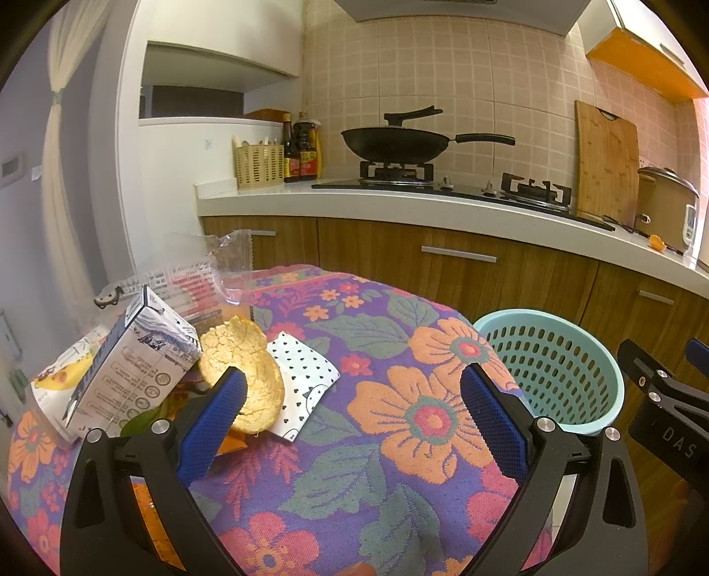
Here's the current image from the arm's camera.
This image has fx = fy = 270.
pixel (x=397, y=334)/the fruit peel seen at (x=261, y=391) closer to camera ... fruit peel seen at (x=261, y=391)
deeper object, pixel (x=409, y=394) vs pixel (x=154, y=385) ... pixel (x=409, y=394)
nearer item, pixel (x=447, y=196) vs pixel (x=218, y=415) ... pixel (x=218, y=415)
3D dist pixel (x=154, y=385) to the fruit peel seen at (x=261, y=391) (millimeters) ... 76
